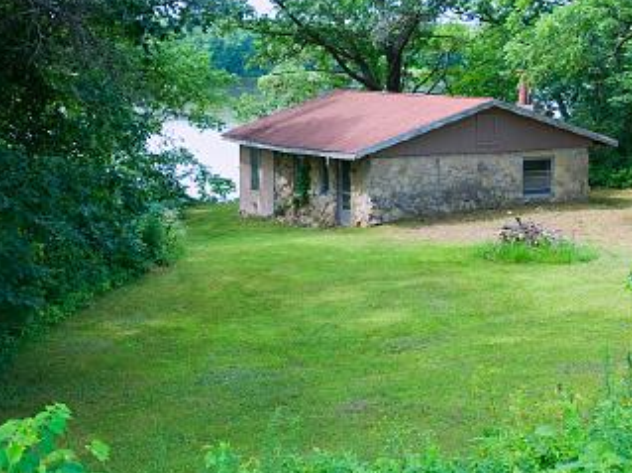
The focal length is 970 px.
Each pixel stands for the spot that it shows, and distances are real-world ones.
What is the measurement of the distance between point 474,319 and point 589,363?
3270 millimetres

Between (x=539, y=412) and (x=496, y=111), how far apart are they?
20.3 meters

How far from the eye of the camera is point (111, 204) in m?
11.7

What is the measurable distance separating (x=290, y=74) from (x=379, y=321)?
24597 millimetres

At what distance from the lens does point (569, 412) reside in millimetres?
5224

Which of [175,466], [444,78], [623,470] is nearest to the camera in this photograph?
[623,470]

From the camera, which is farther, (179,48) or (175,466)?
(179,48)

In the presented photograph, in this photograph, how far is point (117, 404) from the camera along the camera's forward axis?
1186 cm

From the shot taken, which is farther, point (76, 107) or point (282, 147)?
point (282, 147)

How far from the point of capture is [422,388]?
38.6 feet

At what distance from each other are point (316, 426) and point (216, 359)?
380cm

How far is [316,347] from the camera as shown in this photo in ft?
46.9

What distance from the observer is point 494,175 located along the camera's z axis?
2907cm

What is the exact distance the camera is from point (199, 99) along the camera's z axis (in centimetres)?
2552

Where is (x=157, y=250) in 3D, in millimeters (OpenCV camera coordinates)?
(-3424, 281, 20825)

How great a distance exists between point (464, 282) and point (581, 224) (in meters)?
8.04

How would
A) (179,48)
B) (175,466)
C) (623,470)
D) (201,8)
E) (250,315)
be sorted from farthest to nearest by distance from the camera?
1. (179,48)
2. (250,315)
3. (201,8)
4. (175,466)
5. (623,470)

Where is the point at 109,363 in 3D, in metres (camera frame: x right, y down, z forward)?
(-2.98, 1.81, 14.05)

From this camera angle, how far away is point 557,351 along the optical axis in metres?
13.2

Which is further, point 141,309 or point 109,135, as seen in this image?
point 141,309

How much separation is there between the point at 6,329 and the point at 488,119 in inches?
739

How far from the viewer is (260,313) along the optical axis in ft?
55.4

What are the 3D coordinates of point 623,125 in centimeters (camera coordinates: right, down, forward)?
(1071, -393, 3430)
